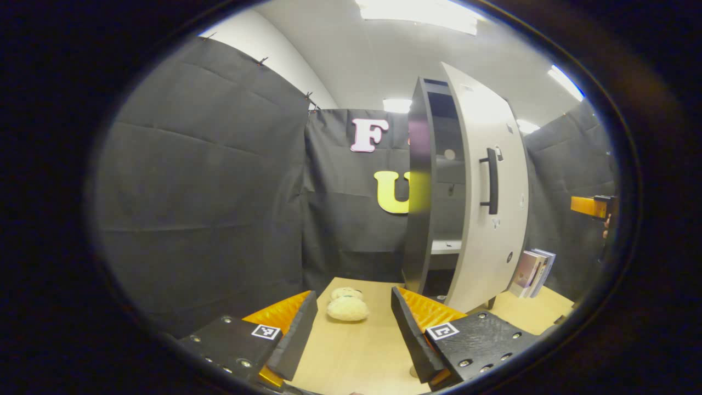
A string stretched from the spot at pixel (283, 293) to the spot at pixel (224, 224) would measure 71.4 centimeters.
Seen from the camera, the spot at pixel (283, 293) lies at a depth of 104.4 centimeters.
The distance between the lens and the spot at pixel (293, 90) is 111.6 centimeters.
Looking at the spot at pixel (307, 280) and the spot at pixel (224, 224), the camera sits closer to the spot at pixel (224, 224).
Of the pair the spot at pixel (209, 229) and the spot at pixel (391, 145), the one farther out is the spot at pixel (391, 145).
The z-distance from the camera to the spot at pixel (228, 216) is 77.4 centimeters.
